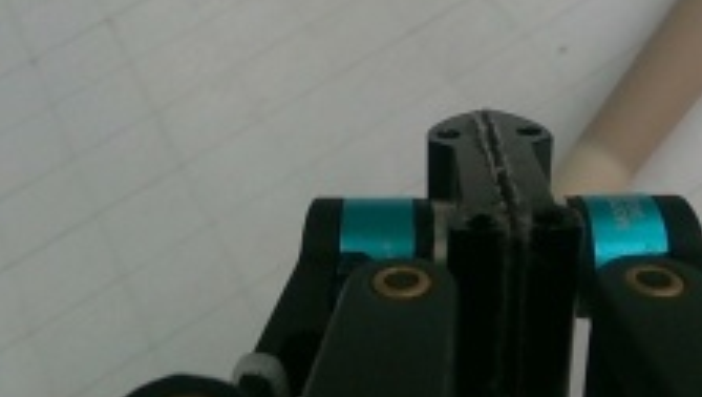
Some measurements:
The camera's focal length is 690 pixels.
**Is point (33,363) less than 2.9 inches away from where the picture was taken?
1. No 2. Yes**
1. No

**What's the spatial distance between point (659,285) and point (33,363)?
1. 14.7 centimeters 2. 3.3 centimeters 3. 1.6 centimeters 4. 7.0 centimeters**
1. 14.7 centimeters

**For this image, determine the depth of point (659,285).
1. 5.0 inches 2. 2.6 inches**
2. 2.6 inches

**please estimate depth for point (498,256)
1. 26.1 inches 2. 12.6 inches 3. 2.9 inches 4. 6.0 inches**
3. 2.9 inches

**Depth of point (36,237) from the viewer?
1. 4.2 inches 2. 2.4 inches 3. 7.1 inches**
3. 7.1 inches

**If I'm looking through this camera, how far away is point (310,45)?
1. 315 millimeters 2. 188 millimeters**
2. 188 millimeters

